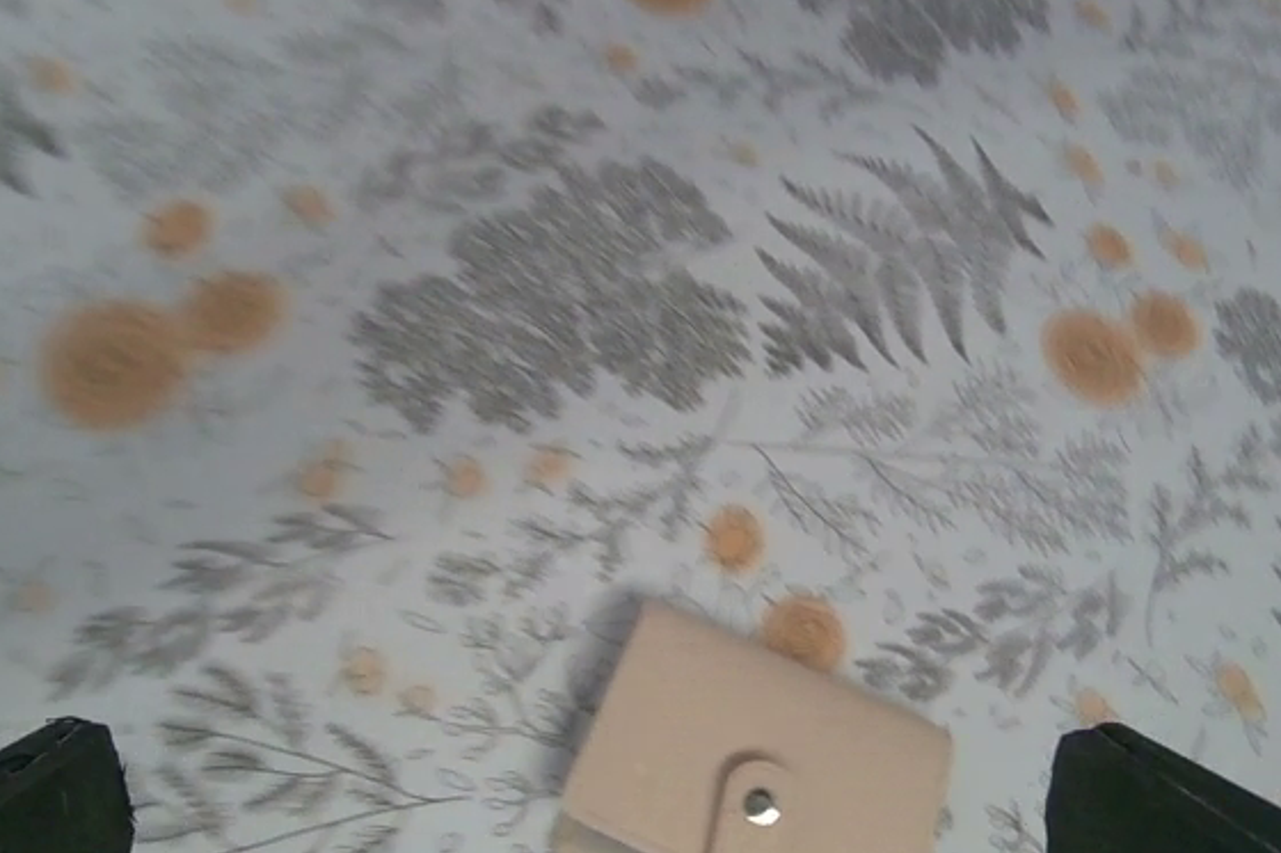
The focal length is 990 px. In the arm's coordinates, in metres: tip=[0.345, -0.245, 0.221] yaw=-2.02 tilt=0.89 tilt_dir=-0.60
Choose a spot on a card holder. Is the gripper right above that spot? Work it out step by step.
Card holder: pixel (751, 801)
Going straight down, the gripper lands at: (462, 846)
Error right in the picture ≈ 0.081 m
Error up in the picture ≈ 0.012 m
Picture right, in the arm's axes = (cos(yaw), sin(yaw)) = (cos(-2.02), sin(-2.02)) = (-0.434, -0.901)
Picture up, in the arm's axes = (-sin(yaw), cos(yaw)) = (0.901, -0.434)
Move = error right · picture right + error up · picture up = 0.081 · (-0.434, -0.901) + 0.012 · (0.901, -0.434) = (-0.024, -0.078) m
Goal = tip + move = (0.345, -0.245) + (-0.024, -0.078) = (0.321, -0.323) m
Length of the move = √((-0.024)² + (-0.078)²) = 0.082 m
Lined up (within 0.02 m)? 0.082 ≥ 0.02, so no
